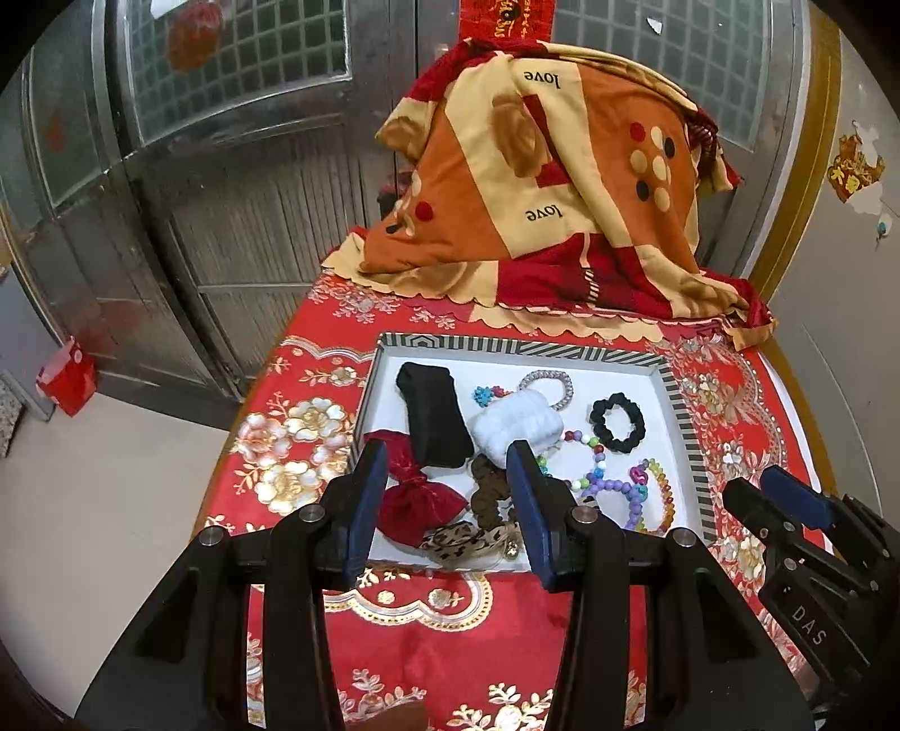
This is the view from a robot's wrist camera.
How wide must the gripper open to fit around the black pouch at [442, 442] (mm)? 47mm
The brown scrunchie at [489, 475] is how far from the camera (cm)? 28.0cm
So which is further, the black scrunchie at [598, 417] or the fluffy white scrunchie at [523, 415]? the black scrunchie
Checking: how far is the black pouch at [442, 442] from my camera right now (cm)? 28.2cm
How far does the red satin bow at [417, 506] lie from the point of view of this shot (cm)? 25.7cm
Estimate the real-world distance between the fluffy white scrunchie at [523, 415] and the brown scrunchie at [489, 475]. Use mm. 59mm
